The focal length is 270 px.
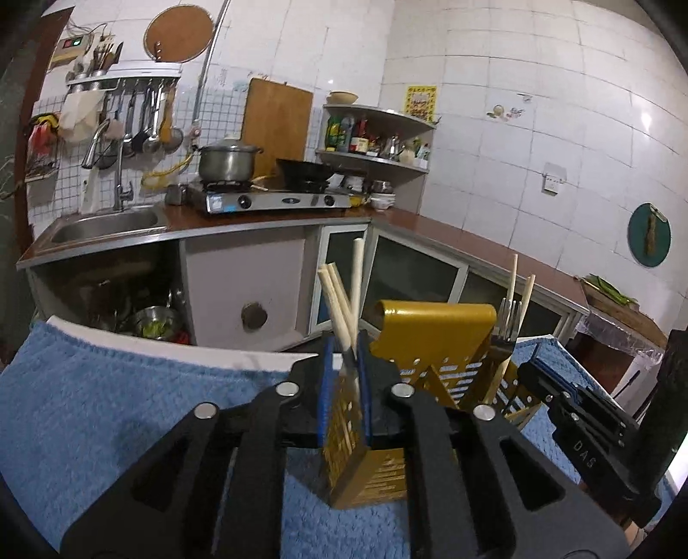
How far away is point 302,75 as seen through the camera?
1.28 metres

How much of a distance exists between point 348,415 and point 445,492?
0.390ft

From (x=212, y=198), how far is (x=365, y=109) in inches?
43.70

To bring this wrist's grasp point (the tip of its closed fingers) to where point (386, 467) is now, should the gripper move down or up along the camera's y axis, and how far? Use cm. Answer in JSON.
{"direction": "down", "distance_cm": 8.3}

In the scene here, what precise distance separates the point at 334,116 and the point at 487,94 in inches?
40.03

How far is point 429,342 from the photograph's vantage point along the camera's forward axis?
0.615 ft

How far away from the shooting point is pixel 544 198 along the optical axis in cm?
114.0

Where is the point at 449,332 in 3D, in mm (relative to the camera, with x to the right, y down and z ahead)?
(81, 44, 188)

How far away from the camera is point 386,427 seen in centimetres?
6.4

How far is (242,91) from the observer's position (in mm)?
1099

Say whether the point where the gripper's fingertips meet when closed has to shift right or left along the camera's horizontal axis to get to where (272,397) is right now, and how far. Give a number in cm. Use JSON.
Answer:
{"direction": "left", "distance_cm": 2.1}

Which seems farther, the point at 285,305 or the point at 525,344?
the point at 285,305

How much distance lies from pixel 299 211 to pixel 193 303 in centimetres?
58.8

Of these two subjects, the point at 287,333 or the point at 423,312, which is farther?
the point at 287,333

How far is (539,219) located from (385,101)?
141.0 centimetres

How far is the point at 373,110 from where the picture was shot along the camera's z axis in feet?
4.51

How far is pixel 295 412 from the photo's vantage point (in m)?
0.07

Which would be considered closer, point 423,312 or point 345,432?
point 345,432

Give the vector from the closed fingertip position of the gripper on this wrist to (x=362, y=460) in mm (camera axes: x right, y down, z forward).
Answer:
(10, 66, -12)

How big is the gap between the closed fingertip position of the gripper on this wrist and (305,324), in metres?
1.24

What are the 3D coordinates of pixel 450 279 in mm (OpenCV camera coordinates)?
(462, 24, 1087)

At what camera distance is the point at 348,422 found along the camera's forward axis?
147 millimetres

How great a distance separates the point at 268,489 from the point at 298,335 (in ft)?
4.49

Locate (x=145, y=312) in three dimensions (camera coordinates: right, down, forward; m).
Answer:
(-0.829, 0.160, 0.881)

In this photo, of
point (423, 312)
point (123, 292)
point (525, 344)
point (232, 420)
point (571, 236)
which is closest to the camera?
point (232, 420)

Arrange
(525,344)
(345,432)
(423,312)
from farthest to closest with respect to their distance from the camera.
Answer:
1. (525,344)
2. (423,312)
3. (345,432)

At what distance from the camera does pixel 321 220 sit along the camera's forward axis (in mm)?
1106
